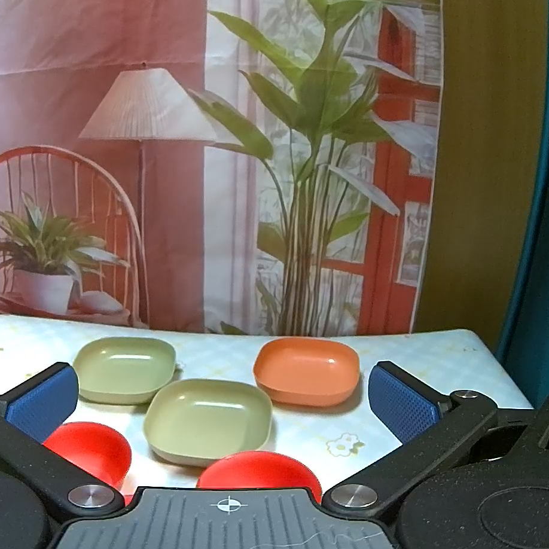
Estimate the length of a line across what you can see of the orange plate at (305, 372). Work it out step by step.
Physical span ≈ 14.5 cm
Edge pixels: (253, 367), (358, 376)
Span in pixels = √((358 − 253)² + (376 − 367)²) = 105 px
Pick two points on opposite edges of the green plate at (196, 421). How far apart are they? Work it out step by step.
Physical span ≈ 14.8 cm
Edge pixels: (144, 422), (271, 422)
Span in pixels = 271 − 144 = 127 px
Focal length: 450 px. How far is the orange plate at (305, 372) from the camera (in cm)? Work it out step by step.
Depth = focal length × physical span ÷ span in pixels = 450 × 14.5 ÷ 105 = 62.1 cm
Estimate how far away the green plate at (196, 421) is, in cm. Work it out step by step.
Depth = focal length × physical span ÷ span in pixels = 450 × 14.8 ÷ 127 = 52.4 cm
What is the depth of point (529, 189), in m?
0.667
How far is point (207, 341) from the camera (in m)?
0.734
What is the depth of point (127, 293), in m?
0.835
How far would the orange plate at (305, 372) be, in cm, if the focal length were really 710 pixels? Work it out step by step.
Depth = focal length × physical span ÷ span in pixels = 710 × 14.5 ÷ 105 = 98.0 cm
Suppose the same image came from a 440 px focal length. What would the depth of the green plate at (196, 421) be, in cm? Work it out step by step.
Depth = focal length × physical span ÷ span in pixels = 440 × 14.8 ÷ 127 = 51.3 cm
